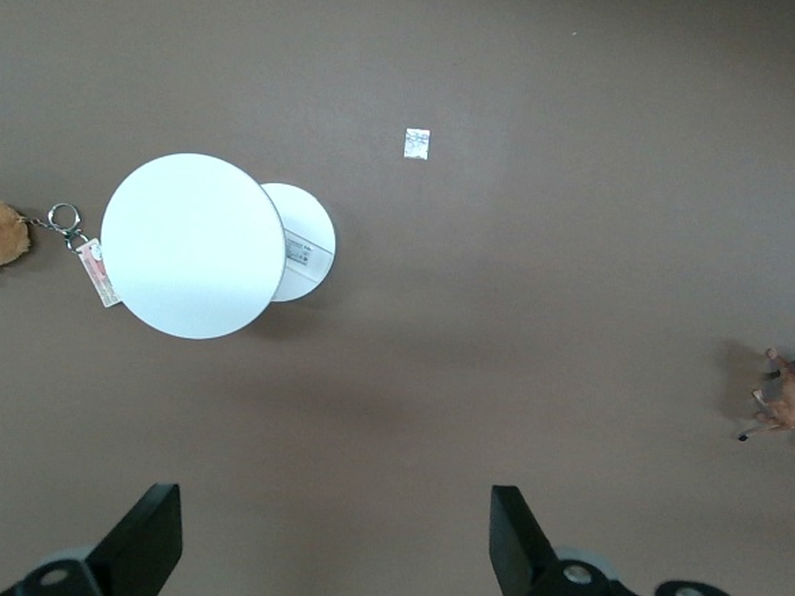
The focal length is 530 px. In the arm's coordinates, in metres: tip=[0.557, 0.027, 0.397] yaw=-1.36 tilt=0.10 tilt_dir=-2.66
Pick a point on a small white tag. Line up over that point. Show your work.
Small white tag: pixel (417, 141)
Spot straight below the gripper: (350, 287)
Offset right in the picture ≈ 0.073 m
Offset up in the picture ≈ 0.150 m
Picture right, in the arm's axes = (cos(yaw), sin(yaw)) = (cos(-1.36), sin(-1.36)) = (0.209, -0.978)
Picture up, in the arm's axes = (-sin(yaw), cos(yaw)) = (0.978, 0.209)
Move = offset right × picture right + offset up × picture up = 0.073 × (0.209, -0.978) + 0.150 × (0.978, 0.209) = (0.162, -0.040) m
Target = tip + move = (0.557, 0.027) + (0.162, -0.040) = (0.719, -0.013) m
Distance to move = √(0.162² + (-0.040)²) = 0.167 m
Already lined up (within 0.02 m)? 0.167 ≥ 0.02, so no
